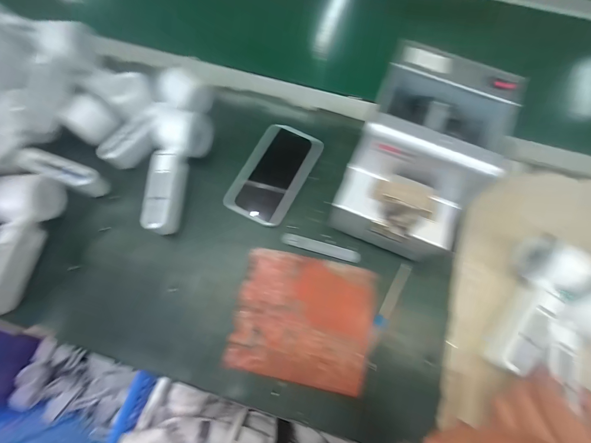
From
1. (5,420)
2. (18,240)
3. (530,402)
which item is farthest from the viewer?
(5,420)

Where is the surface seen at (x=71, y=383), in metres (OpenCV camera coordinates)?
(-0.690, 0.498, 0.888)

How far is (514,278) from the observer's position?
0.355m

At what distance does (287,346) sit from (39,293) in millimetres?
306

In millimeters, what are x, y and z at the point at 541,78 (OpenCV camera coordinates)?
(743, -434, 874)

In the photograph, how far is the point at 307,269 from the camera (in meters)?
0.326

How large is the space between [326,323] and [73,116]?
16.07 inches

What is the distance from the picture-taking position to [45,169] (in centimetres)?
35.2

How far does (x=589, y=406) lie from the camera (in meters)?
0.285

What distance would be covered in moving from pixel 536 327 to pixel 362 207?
231 mm

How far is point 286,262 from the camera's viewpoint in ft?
1.070

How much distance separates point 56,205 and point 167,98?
19.9 cm

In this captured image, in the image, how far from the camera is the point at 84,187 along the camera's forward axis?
0.360 meters

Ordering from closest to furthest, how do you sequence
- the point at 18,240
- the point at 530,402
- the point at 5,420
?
the point at 530,402 < the point at 18,240 < the point at 5,420

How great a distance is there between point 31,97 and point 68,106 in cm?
4.3

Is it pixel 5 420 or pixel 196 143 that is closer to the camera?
pixel 196 143

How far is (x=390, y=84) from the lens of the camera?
0.286 metres

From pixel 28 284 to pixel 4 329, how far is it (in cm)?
5.1

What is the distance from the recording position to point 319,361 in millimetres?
301

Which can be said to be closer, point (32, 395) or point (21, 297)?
point (21, 297)

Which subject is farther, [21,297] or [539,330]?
[21,297]

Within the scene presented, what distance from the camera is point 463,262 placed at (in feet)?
1.219

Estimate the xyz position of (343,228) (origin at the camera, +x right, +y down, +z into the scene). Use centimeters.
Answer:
(6.2, 0.9, 37.4)
